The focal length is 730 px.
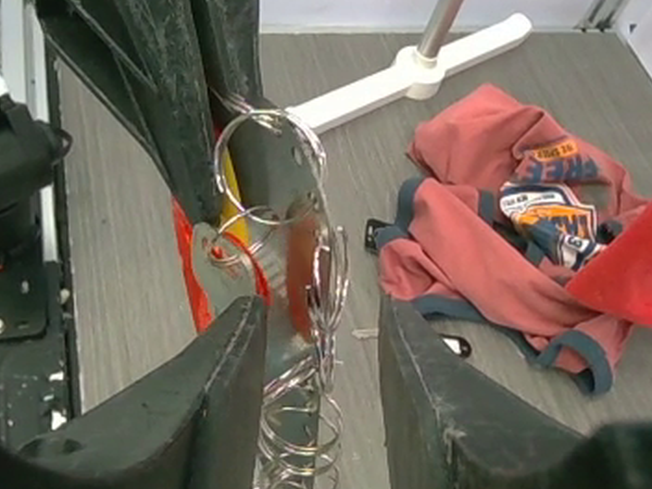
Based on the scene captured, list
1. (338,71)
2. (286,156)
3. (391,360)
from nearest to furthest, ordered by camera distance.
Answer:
(391,360) → (286,156) → (338,71)

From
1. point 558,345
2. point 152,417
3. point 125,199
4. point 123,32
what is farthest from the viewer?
point 125,199

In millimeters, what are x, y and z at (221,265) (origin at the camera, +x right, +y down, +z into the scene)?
(-27, 5, 188)

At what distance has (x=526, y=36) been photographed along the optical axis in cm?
87.7

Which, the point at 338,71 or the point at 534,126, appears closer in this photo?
the point at 534,126

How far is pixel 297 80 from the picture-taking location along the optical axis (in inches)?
30.61

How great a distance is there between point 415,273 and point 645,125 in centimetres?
41.2

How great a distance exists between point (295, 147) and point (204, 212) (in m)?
0.039

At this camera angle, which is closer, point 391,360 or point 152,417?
point 152,417

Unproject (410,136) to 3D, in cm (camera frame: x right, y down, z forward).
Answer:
(8.9, -11.4, 76.2)

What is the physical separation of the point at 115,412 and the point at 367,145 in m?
0.670

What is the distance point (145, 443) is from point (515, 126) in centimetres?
63.5

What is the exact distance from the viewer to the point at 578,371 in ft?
1.996

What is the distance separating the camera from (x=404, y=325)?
12.4cm

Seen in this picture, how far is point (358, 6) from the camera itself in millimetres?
888

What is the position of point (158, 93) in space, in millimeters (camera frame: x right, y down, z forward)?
(-40, -36, 174)

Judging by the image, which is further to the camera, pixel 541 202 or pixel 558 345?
pixel 541 202

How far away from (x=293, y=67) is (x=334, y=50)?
0.196 feet

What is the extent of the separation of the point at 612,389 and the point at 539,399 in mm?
72

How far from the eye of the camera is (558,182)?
2.203ft

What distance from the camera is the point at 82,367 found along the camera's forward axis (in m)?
0.555

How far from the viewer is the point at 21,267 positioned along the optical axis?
57.9 cm

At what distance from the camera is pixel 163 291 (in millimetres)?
605
